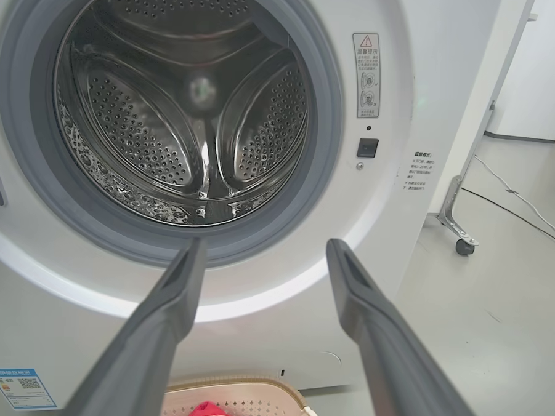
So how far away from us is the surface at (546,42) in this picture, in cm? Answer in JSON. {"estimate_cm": 236.9}
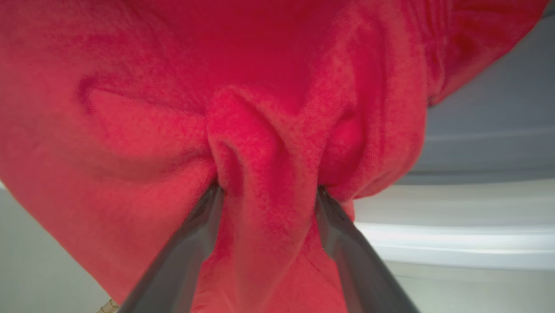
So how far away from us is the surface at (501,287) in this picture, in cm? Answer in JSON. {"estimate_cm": 39.2}
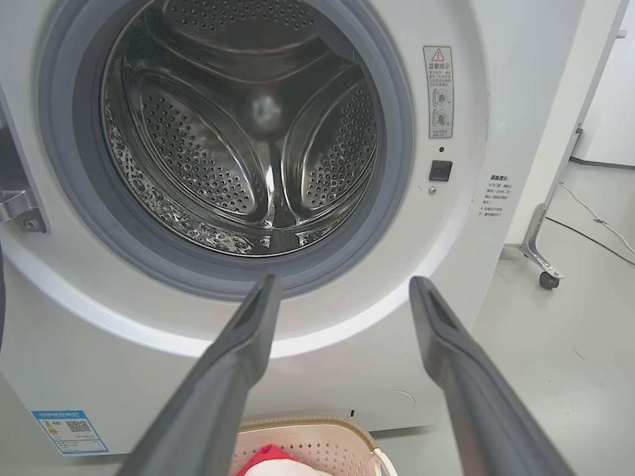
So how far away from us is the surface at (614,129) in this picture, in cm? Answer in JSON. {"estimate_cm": 240.3}
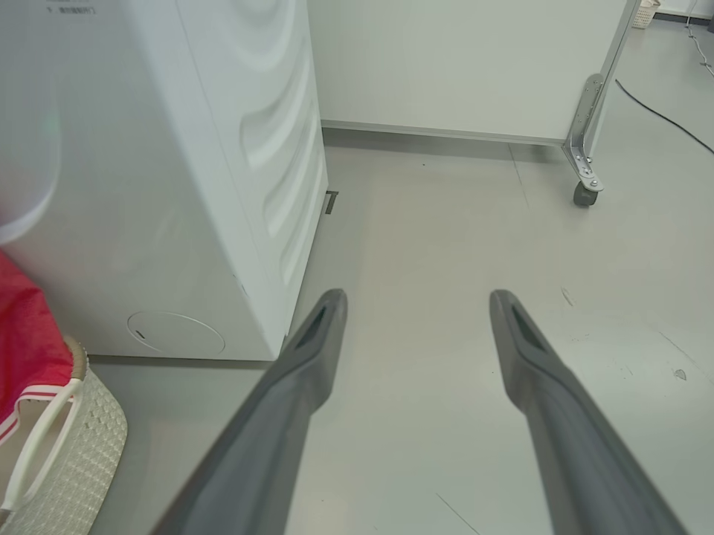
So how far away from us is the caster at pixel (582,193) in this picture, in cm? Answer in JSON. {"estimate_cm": 75.0}
